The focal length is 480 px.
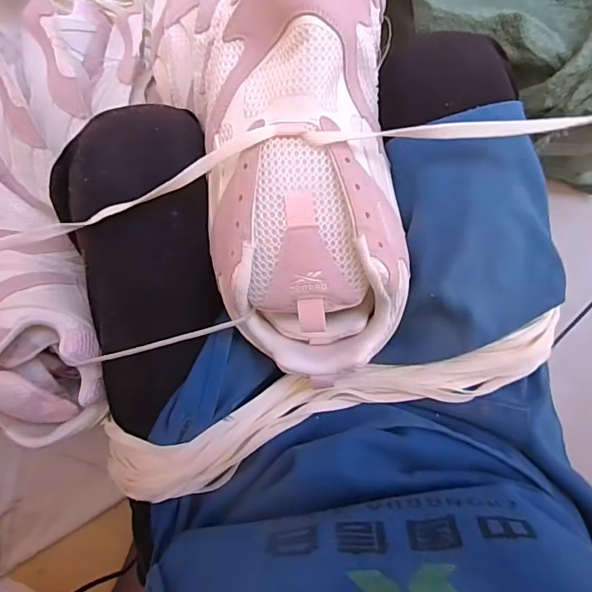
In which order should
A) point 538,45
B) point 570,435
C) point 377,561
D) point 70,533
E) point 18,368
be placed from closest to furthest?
1. point 377,561
2. point 18,368
3. point 538,45
4. point 70,533
5. point 570,435

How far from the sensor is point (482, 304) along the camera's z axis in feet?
1.06

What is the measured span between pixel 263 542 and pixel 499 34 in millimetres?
452

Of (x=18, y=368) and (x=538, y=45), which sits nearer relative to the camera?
(x=18, y=368)

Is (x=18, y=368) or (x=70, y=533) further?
(x=70, y=533)

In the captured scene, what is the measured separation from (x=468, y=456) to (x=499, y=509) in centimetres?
5.9

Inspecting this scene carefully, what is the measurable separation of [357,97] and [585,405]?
0.83 metres

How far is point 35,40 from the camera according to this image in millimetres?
409

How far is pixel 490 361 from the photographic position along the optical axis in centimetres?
34.1

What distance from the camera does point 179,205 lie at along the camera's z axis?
0.30 metres

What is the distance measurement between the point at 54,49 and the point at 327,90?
0.28m

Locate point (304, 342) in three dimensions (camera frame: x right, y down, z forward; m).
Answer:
(0.006, 0.031, 0.321)

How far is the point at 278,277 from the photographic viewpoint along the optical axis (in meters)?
0.28

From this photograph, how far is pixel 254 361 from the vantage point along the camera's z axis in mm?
337

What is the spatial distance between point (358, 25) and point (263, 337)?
7.62 inches

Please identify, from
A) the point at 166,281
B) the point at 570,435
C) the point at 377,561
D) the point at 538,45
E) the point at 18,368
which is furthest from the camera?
the point at 570,435

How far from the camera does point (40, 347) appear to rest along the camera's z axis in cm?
38.6

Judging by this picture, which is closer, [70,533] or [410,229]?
[410,229]

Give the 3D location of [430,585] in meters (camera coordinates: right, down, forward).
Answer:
(0.068, 0.147, 0.242)

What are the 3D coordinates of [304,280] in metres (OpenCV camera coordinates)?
(0.005, -0.009, 0.272)

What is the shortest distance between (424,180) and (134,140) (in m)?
0.18

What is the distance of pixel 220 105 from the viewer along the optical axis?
0.29 m

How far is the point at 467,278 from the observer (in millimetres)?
316
